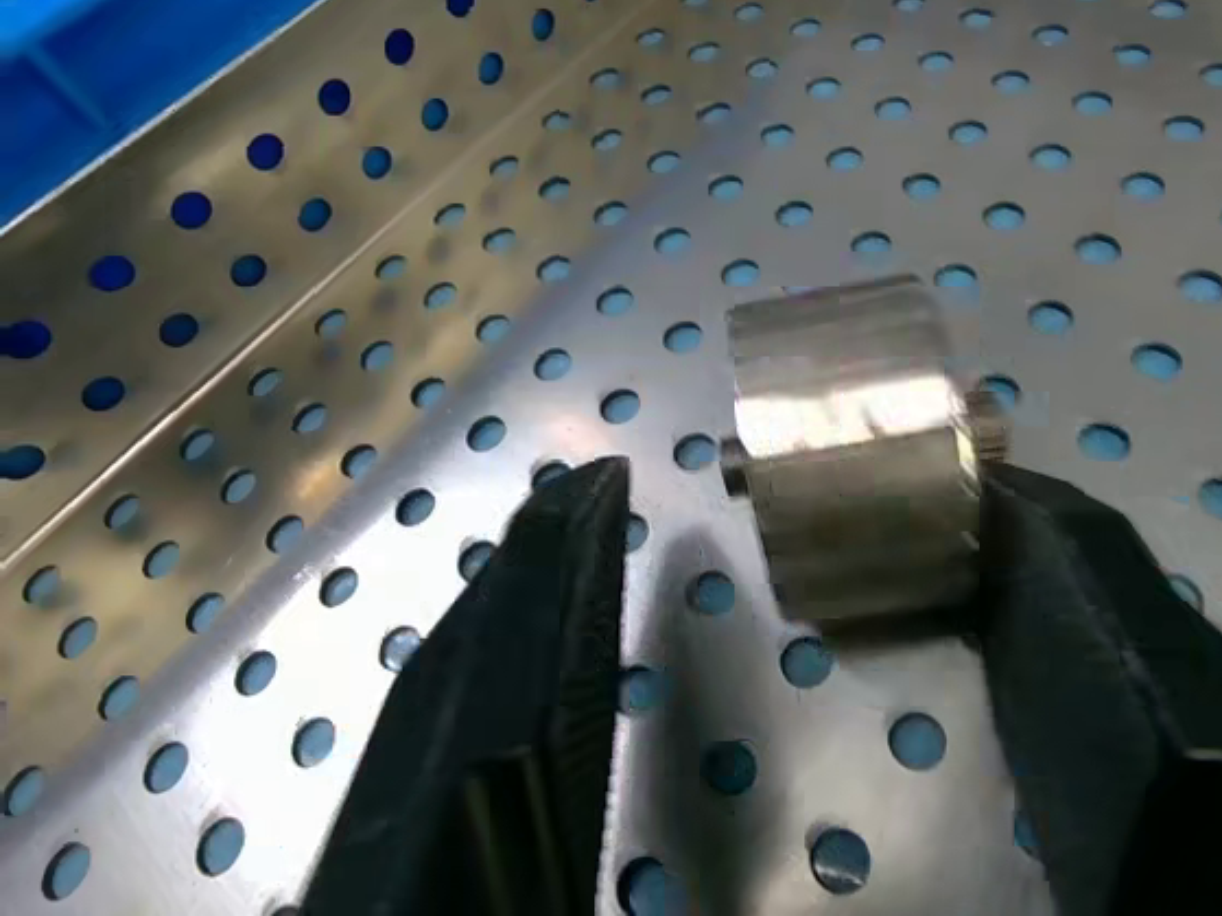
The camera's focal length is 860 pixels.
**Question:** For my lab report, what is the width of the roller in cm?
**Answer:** 2.8

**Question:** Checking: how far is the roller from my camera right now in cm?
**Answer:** 8.9

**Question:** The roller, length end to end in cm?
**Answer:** 4.1

